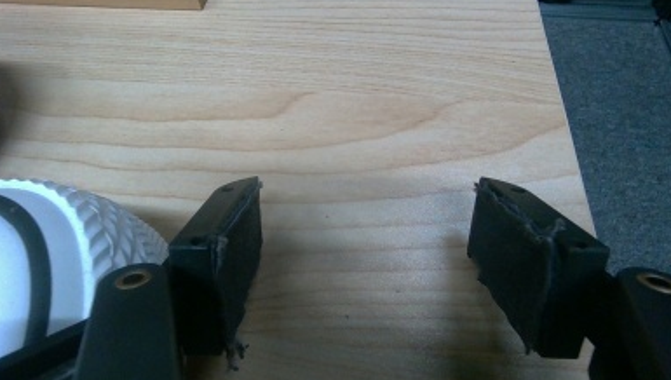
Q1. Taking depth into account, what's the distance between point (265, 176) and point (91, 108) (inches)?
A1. Straight line: 3.0 inches.

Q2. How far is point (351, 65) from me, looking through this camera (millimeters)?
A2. Point (351, 65) sits about 147 millimeters away.

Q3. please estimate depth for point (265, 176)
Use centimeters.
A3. Roughly 12.3 centimeters from the viewpoint.

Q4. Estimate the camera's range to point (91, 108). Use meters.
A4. 0.141 meters.

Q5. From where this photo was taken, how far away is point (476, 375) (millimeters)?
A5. That's 92 millimeters.

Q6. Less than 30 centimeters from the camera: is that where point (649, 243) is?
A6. No.

